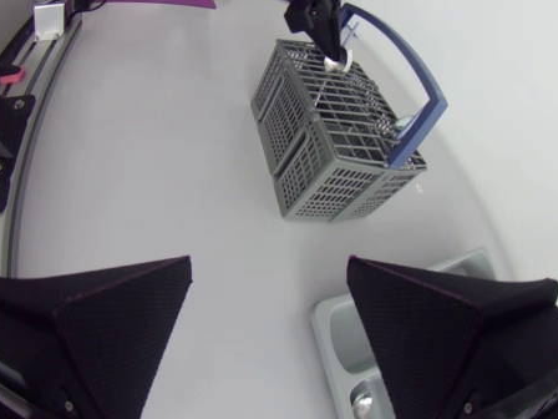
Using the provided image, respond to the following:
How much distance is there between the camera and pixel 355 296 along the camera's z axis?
101 mm

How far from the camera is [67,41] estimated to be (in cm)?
30.5

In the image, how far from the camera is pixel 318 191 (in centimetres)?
28.6

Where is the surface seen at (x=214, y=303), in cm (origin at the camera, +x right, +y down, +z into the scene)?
(-6.0, 8.9, 25.3)

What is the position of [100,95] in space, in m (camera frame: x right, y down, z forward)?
(-0.251, -0.156, 0.316)

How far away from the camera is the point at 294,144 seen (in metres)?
0.30

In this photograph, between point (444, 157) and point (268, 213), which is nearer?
point (268, 213)

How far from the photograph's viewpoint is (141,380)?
64mm

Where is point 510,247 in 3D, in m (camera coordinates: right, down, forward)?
(0.586, 0.109, 0.538)

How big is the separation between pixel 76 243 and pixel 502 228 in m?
0.84

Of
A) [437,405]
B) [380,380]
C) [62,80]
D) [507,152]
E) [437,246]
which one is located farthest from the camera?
[507,152]

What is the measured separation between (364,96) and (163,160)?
262 millimetres

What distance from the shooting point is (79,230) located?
22.8cm

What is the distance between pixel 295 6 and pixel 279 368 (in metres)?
0.34

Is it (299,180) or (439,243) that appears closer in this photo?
(299,180)

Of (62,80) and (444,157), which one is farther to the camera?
(444,157)

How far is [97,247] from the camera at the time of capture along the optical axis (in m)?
0.23

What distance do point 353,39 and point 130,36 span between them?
0.78 m

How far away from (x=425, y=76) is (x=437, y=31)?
0.68m

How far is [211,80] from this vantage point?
1.376 feet

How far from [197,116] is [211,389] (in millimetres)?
332

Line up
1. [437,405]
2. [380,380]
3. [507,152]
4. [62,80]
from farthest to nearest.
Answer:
[507,152] → [62,80] → [380,380] → [437,405]

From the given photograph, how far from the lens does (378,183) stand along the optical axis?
289 millimetres
